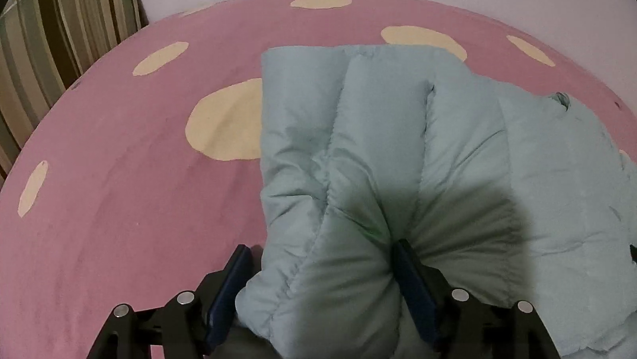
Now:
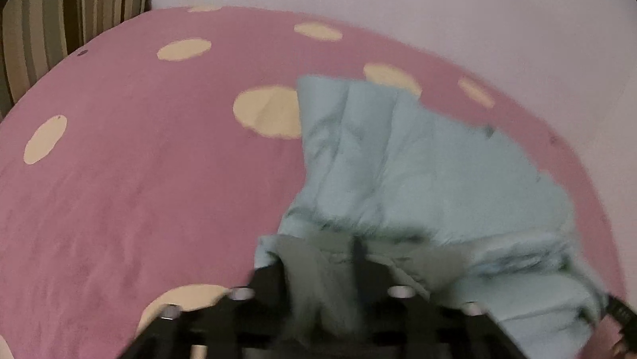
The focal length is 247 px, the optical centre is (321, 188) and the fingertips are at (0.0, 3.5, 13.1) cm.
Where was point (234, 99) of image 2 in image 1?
[191, 110]
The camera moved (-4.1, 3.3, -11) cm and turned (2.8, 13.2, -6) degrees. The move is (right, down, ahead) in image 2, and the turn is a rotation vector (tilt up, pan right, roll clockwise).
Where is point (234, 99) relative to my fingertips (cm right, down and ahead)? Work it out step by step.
Same point in image 1: (191, 110)
Lens distortion: large, but it has little effect on this depth
Without the rotation = (191, 110) rotated by (-2.8, -13.2, 6) degrees = (120, 93)
Disparity in x = 120 - 234 = -114 px
Pixels from centre = 120 - 321 = -201 px
Depth = (focal length * move right - pixels from centre * move ahead) / disparity = (247 * (-4.1) - (-201) * (-11)) / (-114) = (-1012.7 - 2211) / (-114) = -3223.7 / (-114) = 28.3 cm
Right of the camera ≈ -10.9 cm
Down from the camera ≈ -11.1 cm
From the fingertips = (right, down, depth) - fingertips = (-10.9, -11.1, 28.3) - (0.0, 3.5, 13.1) = (-10.9, -14.6, 15.2) cm
Between the fingers? no
